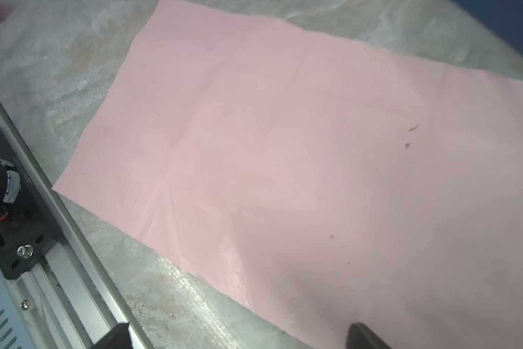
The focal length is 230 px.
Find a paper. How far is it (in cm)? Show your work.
Position in the image: (363, 183)
Edge pixels: (309, 344), (385, 49)
Size in pixels = √((385 - 309)² + (344 - 49)²) = 305 px
True size ≈ 26.5 cm
Distance from the camera = focal length × true size / size in pixels = 230 × 26.5 / 305 = 20.0 cm
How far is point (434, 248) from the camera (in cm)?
18.6
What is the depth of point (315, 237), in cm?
20.4
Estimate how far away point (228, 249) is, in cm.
21.5
